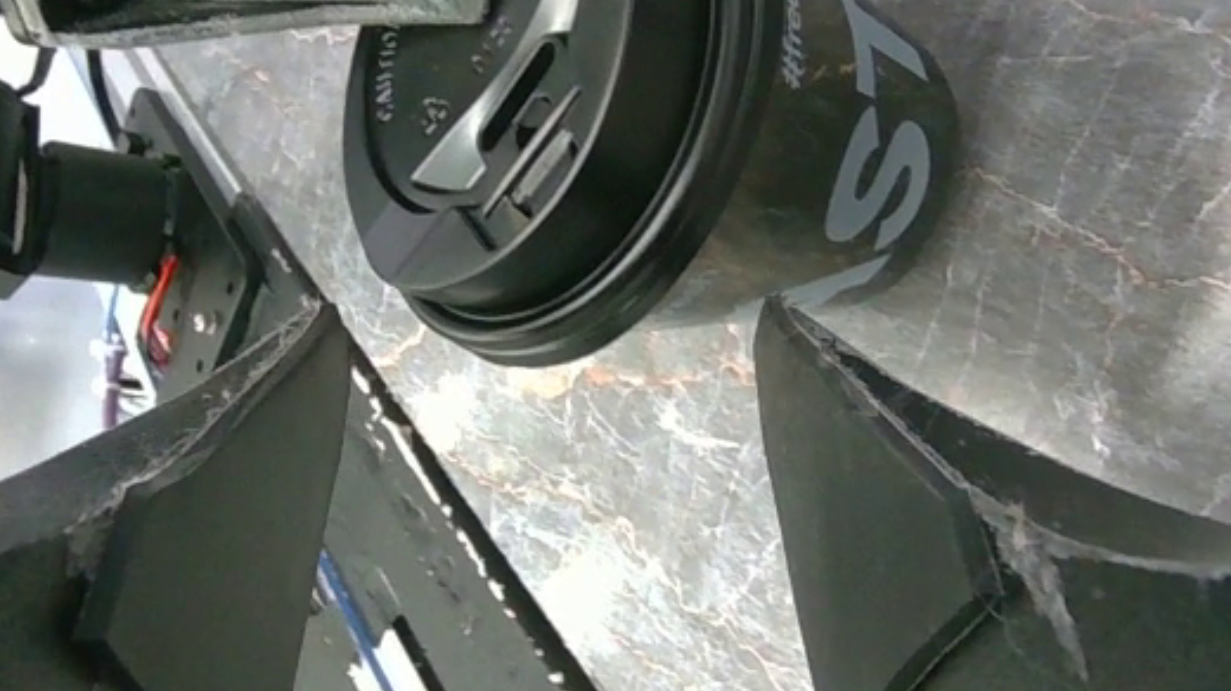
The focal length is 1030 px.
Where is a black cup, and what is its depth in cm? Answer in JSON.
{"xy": [637, 157], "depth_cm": 13.5}
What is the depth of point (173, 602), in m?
0.083
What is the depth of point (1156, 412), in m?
0.174
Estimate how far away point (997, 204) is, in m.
0.201
